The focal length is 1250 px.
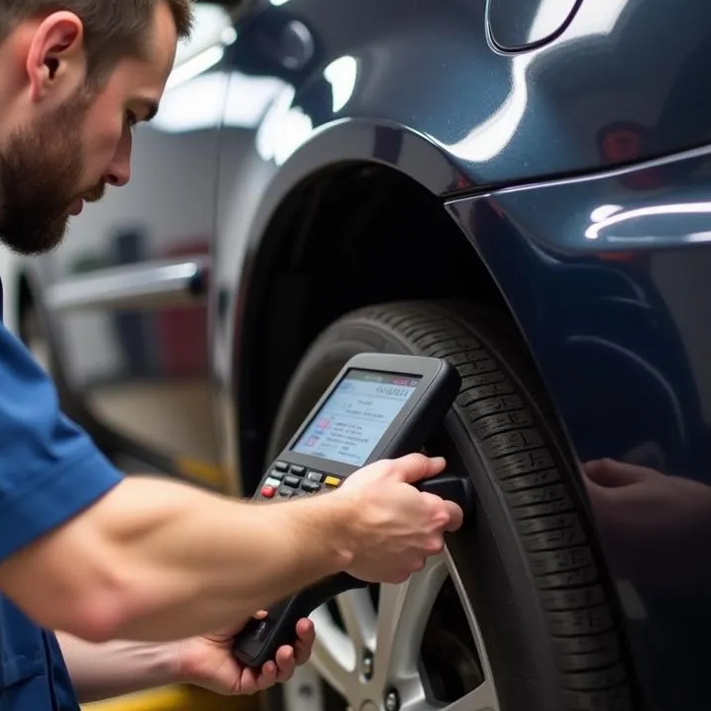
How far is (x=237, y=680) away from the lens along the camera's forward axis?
1024mm

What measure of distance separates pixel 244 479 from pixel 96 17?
733mm

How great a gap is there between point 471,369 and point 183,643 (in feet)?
1.11

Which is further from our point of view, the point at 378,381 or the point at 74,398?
the point at 74,398

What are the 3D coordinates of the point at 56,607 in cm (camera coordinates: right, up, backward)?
(-16, -14, -67)

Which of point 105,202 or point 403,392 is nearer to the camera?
point 403,392

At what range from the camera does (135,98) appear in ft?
2.97

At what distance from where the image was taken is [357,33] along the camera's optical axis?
1170mm

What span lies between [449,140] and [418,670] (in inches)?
18.2

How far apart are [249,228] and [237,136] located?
0.14m

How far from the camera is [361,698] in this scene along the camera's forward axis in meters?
1.17

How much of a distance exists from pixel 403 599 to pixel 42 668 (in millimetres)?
335

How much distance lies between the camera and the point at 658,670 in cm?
82

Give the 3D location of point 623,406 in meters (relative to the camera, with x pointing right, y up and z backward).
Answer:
(0.17, -0.03, -0.82)

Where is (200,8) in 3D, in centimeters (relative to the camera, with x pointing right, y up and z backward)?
(-21, 48, -174)

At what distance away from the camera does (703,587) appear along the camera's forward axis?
78 centimetres

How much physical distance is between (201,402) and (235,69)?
45cm

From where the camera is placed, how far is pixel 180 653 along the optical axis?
1.05m

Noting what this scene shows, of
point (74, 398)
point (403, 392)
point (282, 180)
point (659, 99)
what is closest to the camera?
point (659, 99)

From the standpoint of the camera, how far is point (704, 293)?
77cm

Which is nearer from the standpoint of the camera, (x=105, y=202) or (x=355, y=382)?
(x=355, y=382)

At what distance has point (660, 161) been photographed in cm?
81

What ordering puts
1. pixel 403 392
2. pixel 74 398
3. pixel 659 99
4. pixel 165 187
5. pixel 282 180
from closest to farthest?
pixel 659 99 → pixel 403 392 → pixel 282 180 → pixel 165 187 → pixel 74 398
